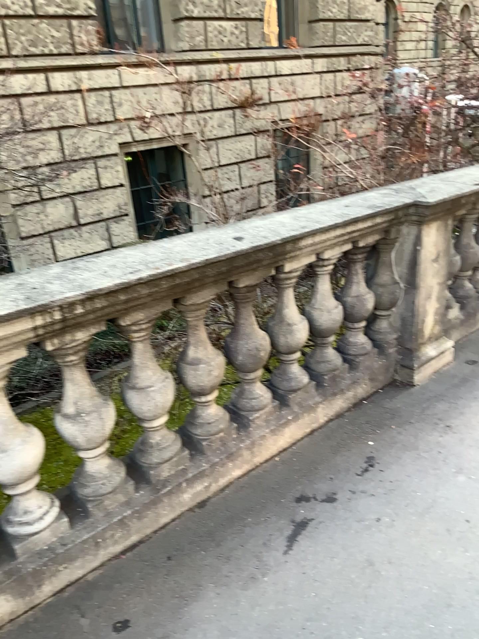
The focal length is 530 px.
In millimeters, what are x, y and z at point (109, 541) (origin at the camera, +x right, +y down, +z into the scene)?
(-464, 827, 1904)

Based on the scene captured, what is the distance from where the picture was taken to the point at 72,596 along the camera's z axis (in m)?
1.79

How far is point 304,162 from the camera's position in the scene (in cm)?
320

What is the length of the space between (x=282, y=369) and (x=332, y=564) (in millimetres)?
919

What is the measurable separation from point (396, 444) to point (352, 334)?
62cm

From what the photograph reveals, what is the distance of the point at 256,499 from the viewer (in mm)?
2170

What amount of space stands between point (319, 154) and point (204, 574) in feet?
6.99

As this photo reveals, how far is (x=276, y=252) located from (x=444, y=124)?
2285 millimetres

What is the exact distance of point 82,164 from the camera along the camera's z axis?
2.17 meters

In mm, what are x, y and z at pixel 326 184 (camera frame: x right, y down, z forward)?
(498, -719, 2967)

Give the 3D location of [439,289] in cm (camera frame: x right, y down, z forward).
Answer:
(112, -13, 293)

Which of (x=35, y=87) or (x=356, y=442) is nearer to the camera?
(x=35, y=87)

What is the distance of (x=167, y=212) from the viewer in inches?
137

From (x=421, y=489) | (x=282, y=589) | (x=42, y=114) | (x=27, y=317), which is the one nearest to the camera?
(x=27, y=317)

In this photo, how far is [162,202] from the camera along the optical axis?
345 cm

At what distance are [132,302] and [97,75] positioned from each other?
1.12 meters

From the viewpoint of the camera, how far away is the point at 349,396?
273cm

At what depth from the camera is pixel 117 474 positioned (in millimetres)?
1934

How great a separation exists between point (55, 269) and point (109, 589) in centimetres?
110

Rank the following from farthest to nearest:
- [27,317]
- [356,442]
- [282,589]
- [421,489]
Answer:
[356,442]
[421,489]
[282,589]
[27,317]

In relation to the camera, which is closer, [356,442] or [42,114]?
[42,114]

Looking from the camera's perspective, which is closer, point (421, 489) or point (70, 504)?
point (70, 504)

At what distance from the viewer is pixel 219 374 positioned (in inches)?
85.8
